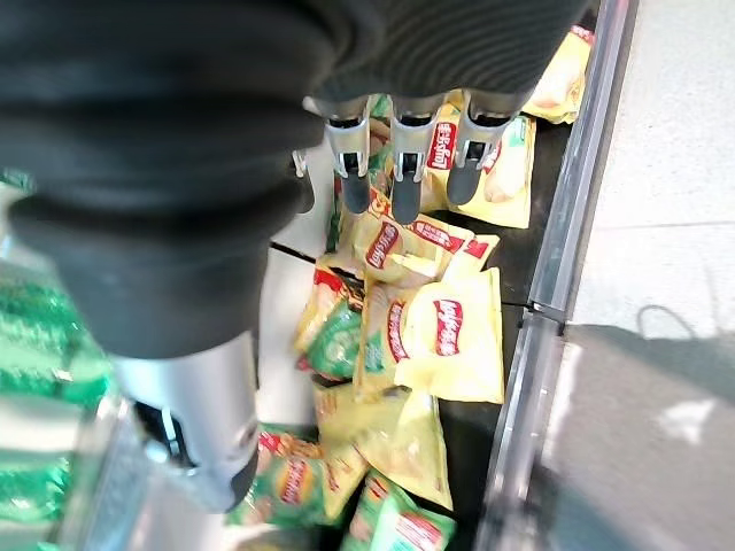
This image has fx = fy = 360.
How far does pixel 369,522 lie from the point of view of this shot, in centimeters? Digits only.
41.4
How far away from the viewer does pixel 662,218 sit, in centimeters? Digits only.
42.6
From this vantage point, how far off is pixel 417,24, in centimeters? Digits only.
6.7
